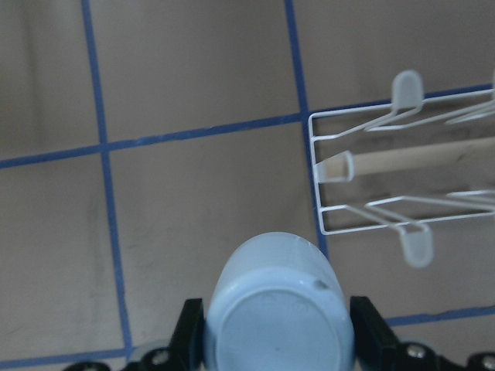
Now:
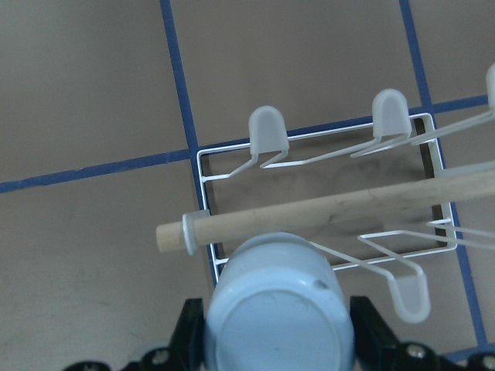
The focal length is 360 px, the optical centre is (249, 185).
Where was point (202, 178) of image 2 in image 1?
[312, 138]
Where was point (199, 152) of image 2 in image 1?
[311, 115]
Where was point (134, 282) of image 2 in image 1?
[251, 223]
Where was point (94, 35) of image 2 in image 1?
[223, 14]
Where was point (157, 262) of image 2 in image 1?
[270, 208]
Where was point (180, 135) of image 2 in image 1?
[293, 101]
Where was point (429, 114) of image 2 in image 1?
out of view
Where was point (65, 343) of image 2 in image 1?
[193, 268]
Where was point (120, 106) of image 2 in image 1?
[243, 75]
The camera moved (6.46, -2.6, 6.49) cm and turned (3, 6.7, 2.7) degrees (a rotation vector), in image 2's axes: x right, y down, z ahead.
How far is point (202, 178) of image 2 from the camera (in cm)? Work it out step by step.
In image 1: (312, 138)
Lens distortion: small
With the camera's turn undone = (312, 138) rotated by (-3, -6.7, -2.7) degrees = (267, 156)
Disparity in x = 267 - 202 = 65 px
Pixels from centre = 267 - 249 = 18 px
Depth = (focal length · move right - pixels from centre · move ahead) / disparity = (360 · 6.46 - 18 · 6.49) / 65 = (2325.6 - 116.82) / 65 = 2208.78 / 65 = 34.0 cm
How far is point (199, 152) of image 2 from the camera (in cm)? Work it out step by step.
In image 1: (311, 115)
Lens distortion: small
With the camera's turn undone = (311, 115) rotated by (-3, -6.7, -2.7) degrees = (265, 133)
Disparity in x = 265 - 199 = 66 px
Pixels from centre = 265 - 249 = 16 px
Depth = (focal length · move right - pixels from centre · move ahead) / disparity = (360 · 6.46 - 16 · 6.49) / 66 = (2325.6 - 103.84) / 66 = 2221.76 / 66 = 33.7 cm
